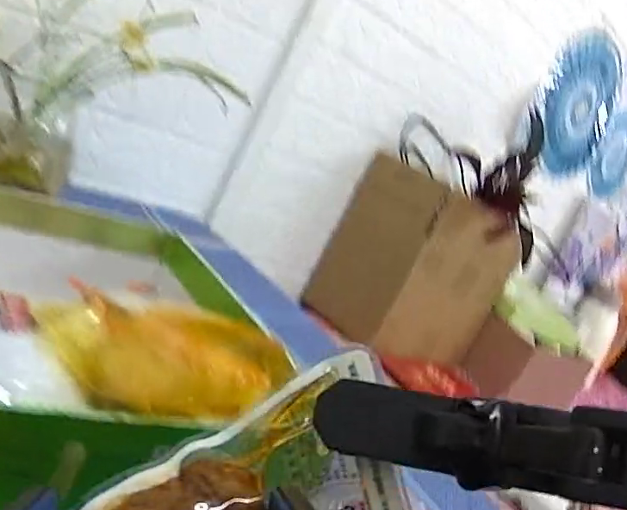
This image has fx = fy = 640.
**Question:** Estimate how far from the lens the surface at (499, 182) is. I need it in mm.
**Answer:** 862 mm

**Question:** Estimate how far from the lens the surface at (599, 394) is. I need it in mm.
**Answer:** 1461 mm

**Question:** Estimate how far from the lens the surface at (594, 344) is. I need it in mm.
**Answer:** 1499 mm

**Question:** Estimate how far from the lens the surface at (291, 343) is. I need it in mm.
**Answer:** 529 mm

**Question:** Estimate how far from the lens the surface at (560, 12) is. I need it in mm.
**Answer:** 996 mm

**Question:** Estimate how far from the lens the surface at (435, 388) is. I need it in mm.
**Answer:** 837 mm

